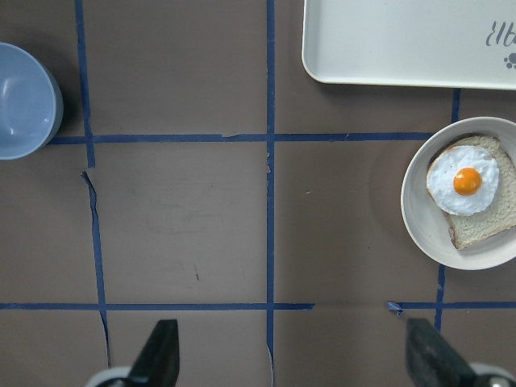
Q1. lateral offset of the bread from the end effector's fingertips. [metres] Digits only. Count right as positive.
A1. 0.264

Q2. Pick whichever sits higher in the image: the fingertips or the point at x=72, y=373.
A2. The fingertips.

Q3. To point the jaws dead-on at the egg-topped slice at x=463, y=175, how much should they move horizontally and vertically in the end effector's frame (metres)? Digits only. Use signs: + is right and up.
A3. 0.242, 0.049

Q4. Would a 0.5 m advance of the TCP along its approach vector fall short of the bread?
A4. Nope.

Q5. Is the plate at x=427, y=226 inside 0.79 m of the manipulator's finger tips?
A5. Yep.

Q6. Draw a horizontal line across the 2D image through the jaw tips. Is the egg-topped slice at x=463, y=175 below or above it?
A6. Above.

